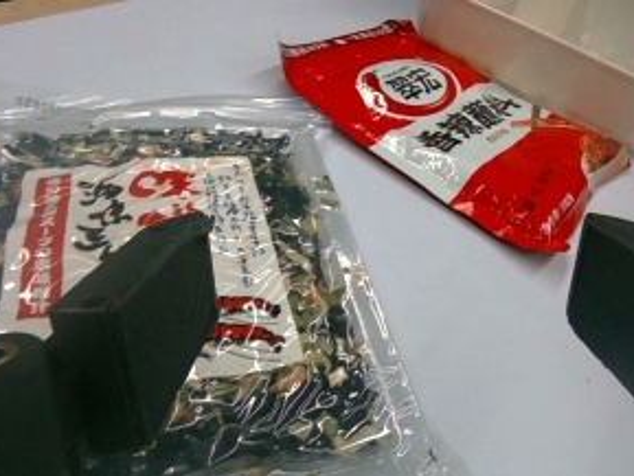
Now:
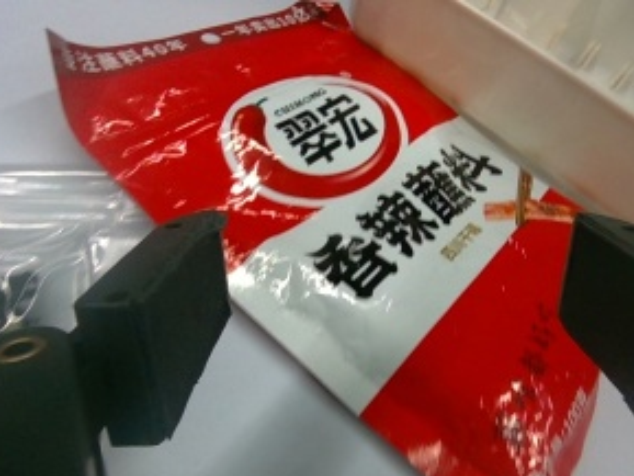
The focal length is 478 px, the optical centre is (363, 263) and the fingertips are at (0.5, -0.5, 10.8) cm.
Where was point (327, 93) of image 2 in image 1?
[411, 67]
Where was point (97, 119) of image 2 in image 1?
[297, 78]
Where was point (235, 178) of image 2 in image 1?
[368, 105]
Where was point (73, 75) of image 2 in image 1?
[285, 58]
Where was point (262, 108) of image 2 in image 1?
[376, 74]
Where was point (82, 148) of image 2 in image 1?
[293, 90]
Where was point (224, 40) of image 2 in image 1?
[348, 42]
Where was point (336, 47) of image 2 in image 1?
[411, 45]
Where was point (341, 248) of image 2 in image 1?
[430, 135]
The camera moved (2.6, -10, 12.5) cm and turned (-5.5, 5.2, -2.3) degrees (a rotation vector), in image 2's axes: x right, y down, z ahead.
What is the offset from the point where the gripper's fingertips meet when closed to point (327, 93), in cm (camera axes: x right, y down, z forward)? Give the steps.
Match in image 1: (411, 67)
Lens distortion: small
With the camera's turn undone = (411, 67) rotated by (5.5, -5.2, 2.3) degrees = (378, 14)
Parallax in y = 14 - 93 = -79 px
Pixels from centre = 14 - 263 = -249 px
Depth = (focal length * move down - pixels from centre * move ahead) / parallax = (478 * (-10) - (-249) * 12.5) / (-79) = (-4780 - (-3112.5)) / (-79) = -1667.5 / (-79) = 21.1 cm
Right of the camera = (x - centre x) * depth / focal length = (327 - 363) * 21.1 / 478 = -1.6 cm
Down from the camera = (y - centre y) * depth / focal length = (93 - 263) * 21.1 / 478 = -7.5 cm
Offset = (right, down, depth) - fingertips = (-1.6, -7.5, 21.1) - (0.5, -0.5, 10.8) = (-2.1, -7.0, 10.3) cm
Between the fingers? no
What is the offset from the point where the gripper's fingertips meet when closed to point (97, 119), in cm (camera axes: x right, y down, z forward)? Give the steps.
Match in image 1: (297, 78)
Lens distortion: small
With the camera's turn undone = (297, 78) rotated by (5.5, -5.2, 2.3) degrees = (257, 16)
Parallax in x = 257 - 97 = 160 px
Pixels from centre = 257 - 363 = -106 px
Depth = (focal length * move right - pixels from centre * move ahead) / parallax = (478 * 2.6 - (-106) * 12.5) / 160 = (1242.8 - (-1325)) / 160 = 2567.8 / 160 = 16.0 cm
Right of the camera = (x - centre x) * depth / focal length = (97 - 363) * 16.0 / 478 = -8.9 cm
Down from the camera = (y - centre y) * depth / focal length = (119 - 263) * 16.0 / 478 = -4.8 cm
Offset = (right, down, depth) - fingertips = (-8.9, -4.8, 16.0) - (0.5, -0.5, 10.8) = (-9.4, -4.3, 5.2) cm
Between the fingers? no
